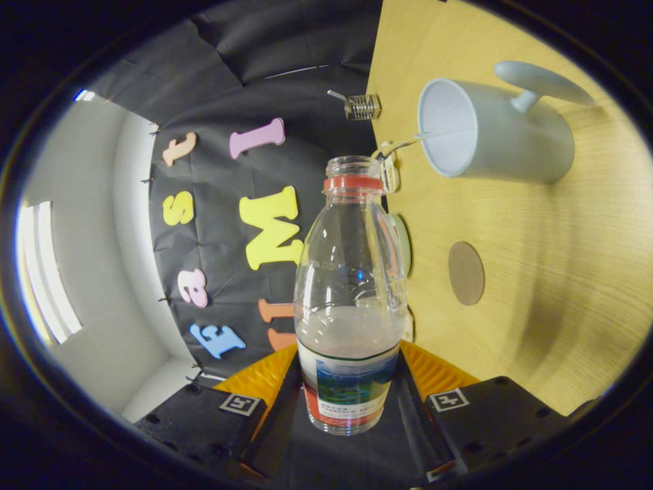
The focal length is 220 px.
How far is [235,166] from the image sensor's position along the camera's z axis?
0.949 m

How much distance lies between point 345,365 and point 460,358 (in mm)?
301

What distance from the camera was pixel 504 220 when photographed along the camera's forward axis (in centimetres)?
17.1

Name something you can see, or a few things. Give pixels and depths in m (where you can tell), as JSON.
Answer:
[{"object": "table", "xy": [569, 272]}, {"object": "cup", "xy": [494, 133], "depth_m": 0.069}]

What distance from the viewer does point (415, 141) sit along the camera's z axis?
0.379 m

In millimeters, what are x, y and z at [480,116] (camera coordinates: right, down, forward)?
(67, -69, 66)

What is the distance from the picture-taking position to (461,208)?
0.261 meters

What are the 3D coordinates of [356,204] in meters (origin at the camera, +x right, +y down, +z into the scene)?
(0.013, -0.021, 0.098)

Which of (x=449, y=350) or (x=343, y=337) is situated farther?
(x=449, y=350)

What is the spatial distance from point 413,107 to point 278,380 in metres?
0.495

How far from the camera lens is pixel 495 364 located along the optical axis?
0.165 m

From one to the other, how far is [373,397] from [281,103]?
119.1 cm

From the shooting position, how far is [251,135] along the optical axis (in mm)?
902

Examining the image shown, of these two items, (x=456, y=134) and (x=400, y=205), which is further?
(x=400, y=205)

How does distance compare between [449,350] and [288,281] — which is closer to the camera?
[449,350]

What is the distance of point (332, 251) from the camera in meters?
0.095

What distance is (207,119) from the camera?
95.3 cm

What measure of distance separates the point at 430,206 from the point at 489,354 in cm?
30.0
